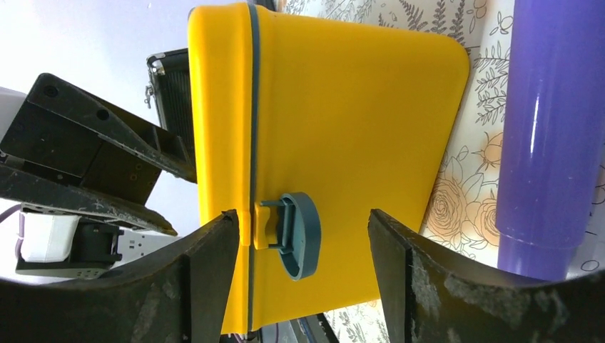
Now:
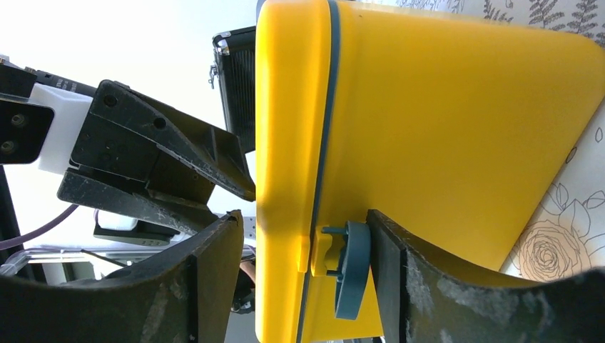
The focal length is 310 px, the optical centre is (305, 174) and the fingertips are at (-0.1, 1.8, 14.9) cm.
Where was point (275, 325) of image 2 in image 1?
[230, 307]
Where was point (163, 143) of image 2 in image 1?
[106, 133]
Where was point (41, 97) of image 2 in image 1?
out of view
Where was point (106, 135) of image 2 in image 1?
[42, 127]
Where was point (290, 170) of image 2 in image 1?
[225, 150]
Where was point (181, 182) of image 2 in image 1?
[118, 183]
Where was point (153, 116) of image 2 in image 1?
[96, 107]
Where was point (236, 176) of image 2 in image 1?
[178, 162]
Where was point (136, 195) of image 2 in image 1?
[72, 187]
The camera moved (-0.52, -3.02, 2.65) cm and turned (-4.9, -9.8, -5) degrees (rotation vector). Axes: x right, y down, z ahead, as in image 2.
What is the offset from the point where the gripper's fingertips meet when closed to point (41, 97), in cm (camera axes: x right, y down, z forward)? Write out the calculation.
In image 1: out of view, so can't triangulate
Depth by eye ≈ 19.7 cm
Right of the camera ≈ -17.0 cm
Down from the camera ≈ -5.0 cm
Offset = (right, down, depth) − fingertips = (-17.0, -5.0, 19.7) − (-0.1, 1.8, 14.9) = (-16.9, -6.8, 4.8) cm
Between the fingers? no
